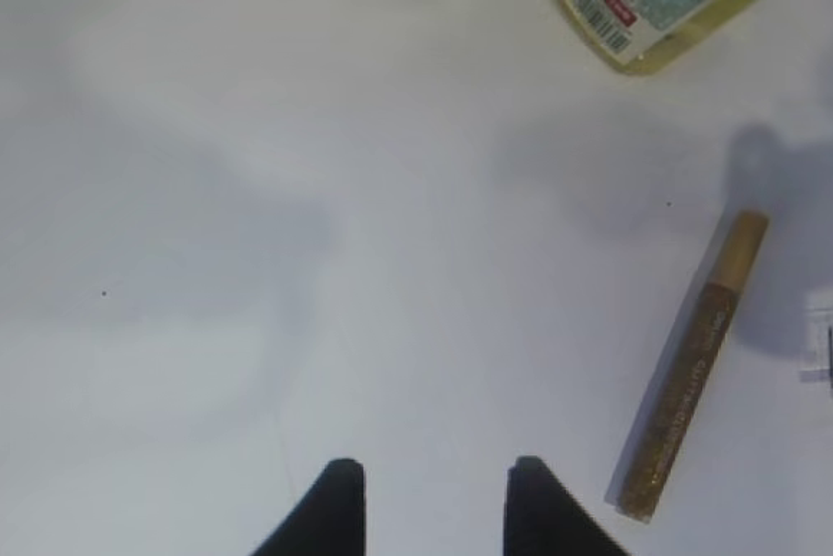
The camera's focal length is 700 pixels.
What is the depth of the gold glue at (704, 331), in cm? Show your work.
Physical size ≈ 12.9 cm
Edge pixels: (630, 515), (753, 213)
Size in the image = √((753 - 630)² + (515 - 213)²) = 326 px
Distance from the camera = focal length · physical size / size in the image = 700 · 12.9 / 326 = 27.7 cm
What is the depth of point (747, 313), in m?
0.291
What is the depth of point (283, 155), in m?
0.271
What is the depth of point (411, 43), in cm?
27.4
